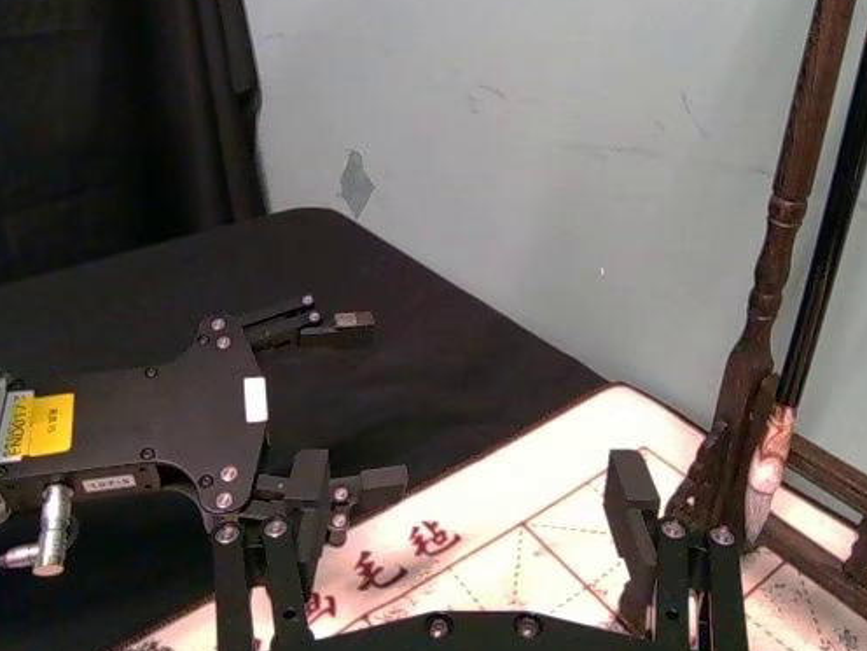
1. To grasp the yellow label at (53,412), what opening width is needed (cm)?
Looks like 1.6 cm.
